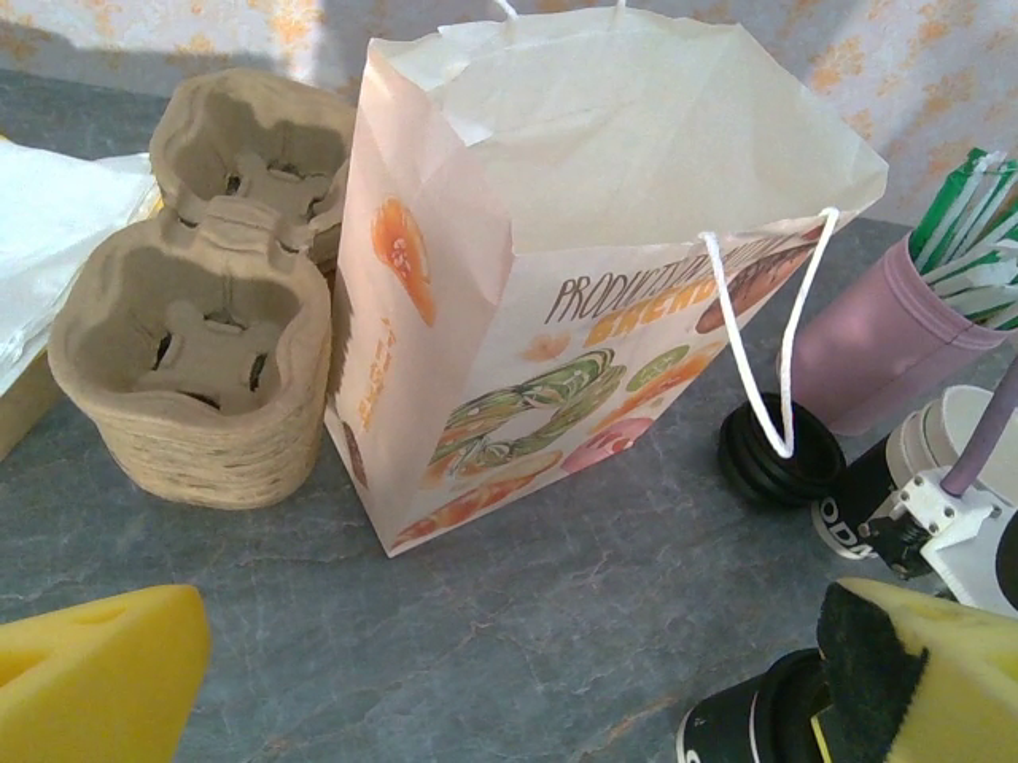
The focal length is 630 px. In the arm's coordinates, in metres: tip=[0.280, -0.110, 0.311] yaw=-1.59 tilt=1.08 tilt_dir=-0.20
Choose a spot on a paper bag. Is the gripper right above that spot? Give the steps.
Paper bag: pixel (541, 318)
Going straight down, the gripper lands at: (338, 751)
Offset right in the image ~ 0.029 m
Offset up in the image ~ 0.109 m
Image right, in the arm's axes = (cos(yaw), sin(yaw)) = (cos(-1.59), sin(-1.59)) = (-0.019, -1.000)
Image up, in the arm's axes = (-sin(yaw), cos(yaw)) = (1.000, -0.019)
Move = offset right * image right + offset up * image up = 0.029 * (-0.019, -1.000) + 0.109 * (1.000, -0.019) = (0.108, -0.031) m
New position = tip + move = (0.280, -0.110) + (0.108, -0.031) = (0.388, -0.141) m
Length of the move = sqrt(0.108**2 + (-0.031)**2) = 0.112 m
Lined up (within 0.02 m)? 0.112 >= 0.02, so no
